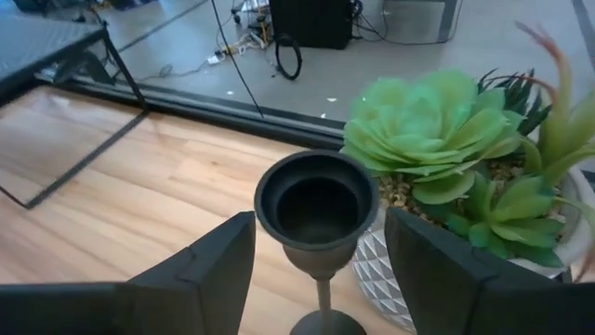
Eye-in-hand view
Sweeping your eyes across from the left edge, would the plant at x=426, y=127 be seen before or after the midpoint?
after
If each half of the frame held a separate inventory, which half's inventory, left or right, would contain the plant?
right
